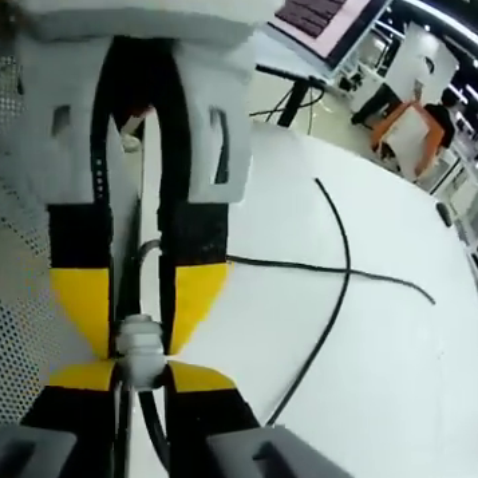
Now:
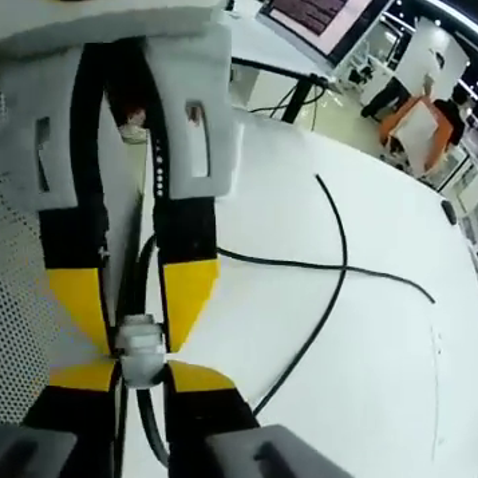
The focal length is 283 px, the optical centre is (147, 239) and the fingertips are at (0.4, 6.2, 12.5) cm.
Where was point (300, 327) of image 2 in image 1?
[307, 331]
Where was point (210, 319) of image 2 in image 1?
[213, 320]
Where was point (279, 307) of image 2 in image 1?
[284, 311]
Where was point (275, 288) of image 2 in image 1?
[277, 290]
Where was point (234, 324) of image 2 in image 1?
[240, 329]
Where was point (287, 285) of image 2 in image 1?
[289, 287]
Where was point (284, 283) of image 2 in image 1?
[287, 285]
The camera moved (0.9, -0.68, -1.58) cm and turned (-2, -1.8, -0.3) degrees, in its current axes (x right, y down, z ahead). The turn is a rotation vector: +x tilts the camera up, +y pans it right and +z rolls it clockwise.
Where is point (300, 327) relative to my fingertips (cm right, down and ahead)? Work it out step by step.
In image 1: (307, 331)
Lens distortion: too large to triangulate
Depth by eye: about 28.6 cm
Right of the camera: about 18.0 cm
Down from the camera: about 10.3 cm
Offset = (right, down, depth) - fingertips = (18.0, 10.3, 28.6) - (0.4, 6.2, 12.5) = (17.6, 4.1, 16.1) cm
Is that point where the fingertips would close? no
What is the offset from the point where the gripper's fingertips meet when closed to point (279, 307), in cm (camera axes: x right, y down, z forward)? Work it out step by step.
In image 1: (284, 311)
Lens distortion: too large to triangulate
Depth by eye: about 29.6 cm
Right of the camera: about 15.3 cm
Down from the camera: about 7.9 cm
Offset = (right, down, depth) - fingertips = (15.3, 7.9, 29.6) - (0.4, 6.2, 12.5) = (14.9, 1.7, 17.1) cm
Is that point where the fingertips would close? no
